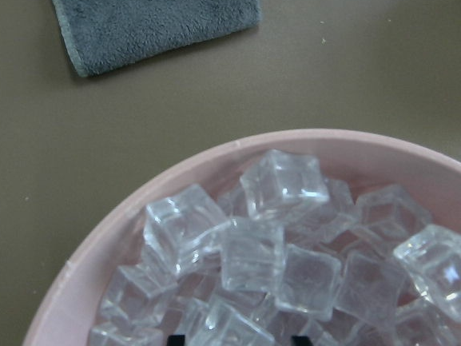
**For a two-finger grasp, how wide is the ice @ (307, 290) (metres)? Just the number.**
0.021

